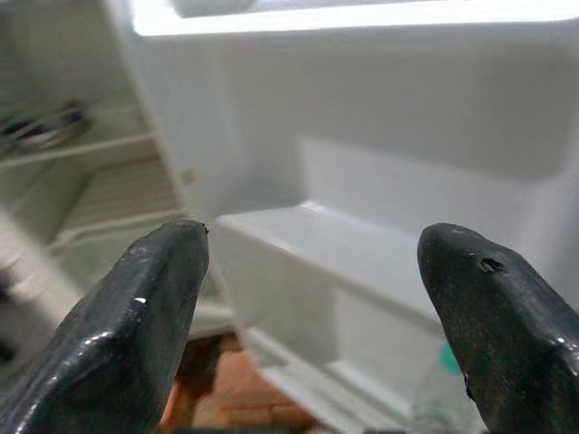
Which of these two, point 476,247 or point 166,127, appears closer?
point 476,247

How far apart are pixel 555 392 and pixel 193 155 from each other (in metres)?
0.41

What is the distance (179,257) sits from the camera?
0.253 feet

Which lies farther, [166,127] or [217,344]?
[217,344]

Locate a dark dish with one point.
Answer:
(41, 127)

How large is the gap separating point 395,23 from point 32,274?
0.75m

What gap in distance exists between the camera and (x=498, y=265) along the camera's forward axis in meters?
0.07

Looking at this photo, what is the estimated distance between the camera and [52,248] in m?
0.72

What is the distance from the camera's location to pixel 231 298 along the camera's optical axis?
541 millimetres

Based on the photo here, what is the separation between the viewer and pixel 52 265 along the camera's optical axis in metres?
0.72

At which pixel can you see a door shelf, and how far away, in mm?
(326, 254), 353 mm

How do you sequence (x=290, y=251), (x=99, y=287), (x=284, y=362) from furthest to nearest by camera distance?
(x=284, y=362) > (x=290, y=251) > (x=99, y=287)

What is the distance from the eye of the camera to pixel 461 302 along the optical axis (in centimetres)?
8.0

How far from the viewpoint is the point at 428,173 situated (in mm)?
285

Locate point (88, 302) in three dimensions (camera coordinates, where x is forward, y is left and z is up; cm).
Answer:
(6.2, 3.5, -1.4)

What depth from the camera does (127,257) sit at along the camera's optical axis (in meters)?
0.07

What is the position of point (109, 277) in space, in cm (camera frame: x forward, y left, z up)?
(6.7, 3.4, -1.1)

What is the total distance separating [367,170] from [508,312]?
0.27 m

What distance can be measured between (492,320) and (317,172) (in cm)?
31.4
